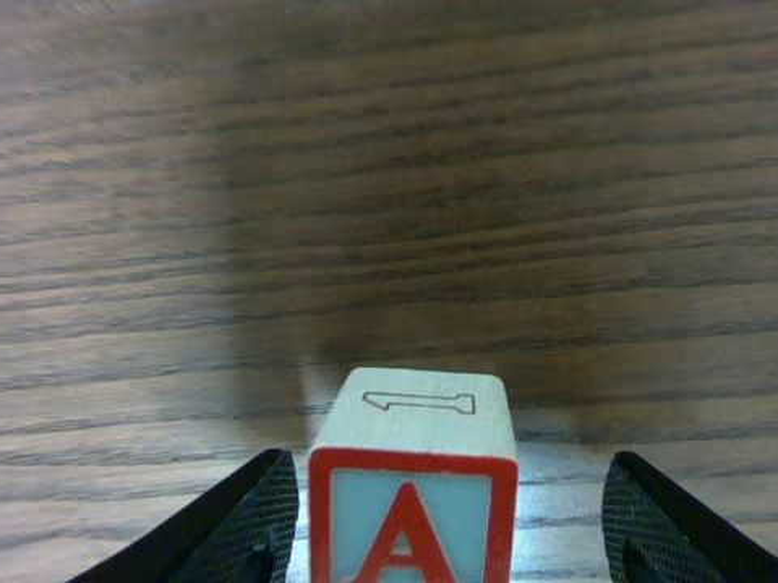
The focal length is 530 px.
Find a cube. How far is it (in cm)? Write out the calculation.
Location: (414, 451)
Opposite edges: (310, 475), (517, 475)
Size in the image = 517 - 310 = 207 px
Real size ≈ 2.9 cm
Depth = focal length × real size / size in the image = 530 × 2.9 / 207 = 7.4 cm
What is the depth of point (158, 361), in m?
0.102
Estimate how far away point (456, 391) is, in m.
0.093
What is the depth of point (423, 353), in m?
0.101
